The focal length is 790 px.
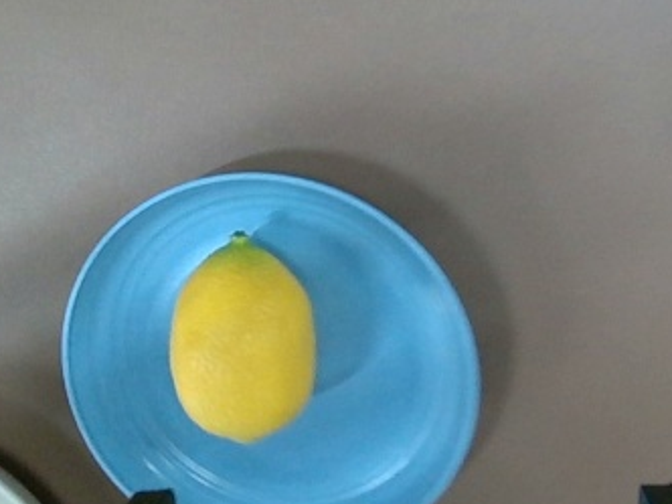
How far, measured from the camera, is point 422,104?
35.5 cm

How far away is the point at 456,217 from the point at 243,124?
10.9cm

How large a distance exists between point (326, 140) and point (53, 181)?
138mm

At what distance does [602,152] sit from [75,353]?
0.872ft

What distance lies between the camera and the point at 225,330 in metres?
0.334

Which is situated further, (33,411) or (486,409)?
(33,411)

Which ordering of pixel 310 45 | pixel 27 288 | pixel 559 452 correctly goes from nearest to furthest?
pixel 310 45 → pixel 559 452 → pixel 27 288

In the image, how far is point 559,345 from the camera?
373 millimetres

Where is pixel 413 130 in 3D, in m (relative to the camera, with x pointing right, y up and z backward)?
(0.036, 0.056, -0.359)

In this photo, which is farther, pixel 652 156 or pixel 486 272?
pixel 486 272

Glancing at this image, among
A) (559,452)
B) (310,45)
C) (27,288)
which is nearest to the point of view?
(310,45)

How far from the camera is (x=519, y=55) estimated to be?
13.31 inches

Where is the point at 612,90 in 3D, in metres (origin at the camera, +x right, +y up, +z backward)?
(0.123, 0.072, -0.333)

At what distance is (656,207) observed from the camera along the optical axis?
0.343 metres

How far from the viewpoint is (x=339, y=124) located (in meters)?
0.366

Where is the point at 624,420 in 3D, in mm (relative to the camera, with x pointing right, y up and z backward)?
(143, -84, -376)

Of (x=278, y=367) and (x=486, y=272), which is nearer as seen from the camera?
(x=278, y=367)

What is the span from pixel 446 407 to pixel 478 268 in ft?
0.224

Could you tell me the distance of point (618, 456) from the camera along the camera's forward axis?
15.07 inches

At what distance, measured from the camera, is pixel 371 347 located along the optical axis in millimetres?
384

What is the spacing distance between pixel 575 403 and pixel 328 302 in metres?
0.132

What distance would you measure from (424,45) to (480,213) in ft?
0.268

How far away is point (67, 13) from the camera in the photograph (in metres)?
0.380
